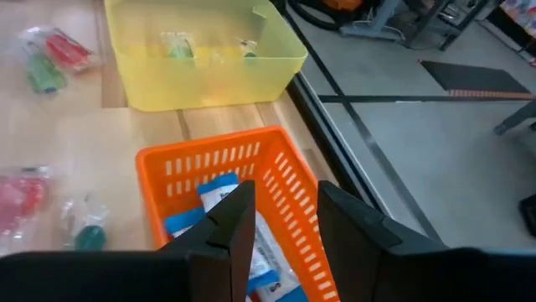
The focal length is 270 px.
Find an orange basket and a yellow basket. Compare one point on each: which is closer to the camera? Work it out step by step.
Orange basket: at (255, 153), depth ≈ 22.6 cm
Yellow basket: at (220, 78), depth ≈ 25.9 cm
Comparison: 22.6 < 25.9
Answer: orange basket
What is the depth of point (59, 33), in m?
0.28
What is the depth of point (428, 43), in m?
2.98
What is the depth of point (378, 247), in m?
0.06
